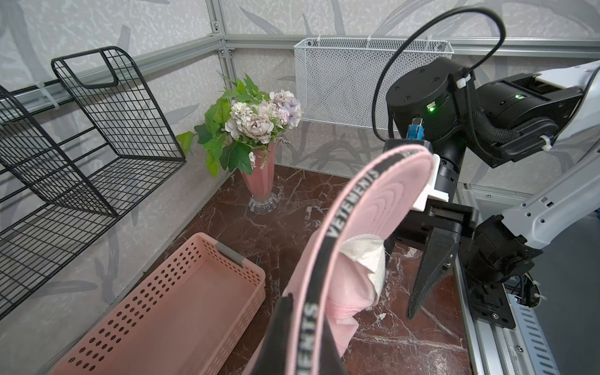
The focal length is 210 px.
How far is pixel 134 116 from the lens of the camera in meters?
0.45

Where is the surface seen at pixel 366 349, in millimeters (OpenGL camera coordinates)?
(124, -282, -397)

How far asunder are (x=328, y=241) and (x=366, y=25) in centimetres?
65.0

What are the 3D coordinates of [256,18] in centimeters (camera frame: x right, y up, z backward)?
(-12.6, 46.0, -61.7)

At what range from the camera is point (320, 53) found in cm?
60.0

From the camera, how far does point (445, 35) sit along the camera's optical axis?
0.51 m

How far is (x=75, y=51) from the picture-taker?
1.225 feet

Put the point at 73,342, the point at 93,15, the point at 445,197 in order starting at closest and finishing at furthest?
the point at 445,197 < the point at 93,15 < the point at 73,342

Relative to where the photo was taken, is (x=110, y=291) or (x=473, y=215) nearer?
(x=473, y=215)

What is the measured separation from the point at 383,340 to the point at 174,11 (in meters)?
0.84

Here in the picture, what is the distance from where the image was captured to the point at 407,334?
41.1 cm

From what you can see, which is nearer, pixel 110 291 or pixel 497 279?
pixel 497 279

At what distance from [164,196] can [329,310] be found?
623mm

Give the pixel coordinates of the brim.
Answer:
(384,202)

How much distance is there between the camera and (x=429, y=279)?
0.19 meters

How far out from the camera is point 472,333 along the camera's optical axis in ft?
1.33

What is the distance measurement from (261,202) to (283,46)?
1.408 feet

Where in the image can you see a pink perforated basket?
(180, 310)

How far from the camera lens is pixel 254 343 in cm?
41.1
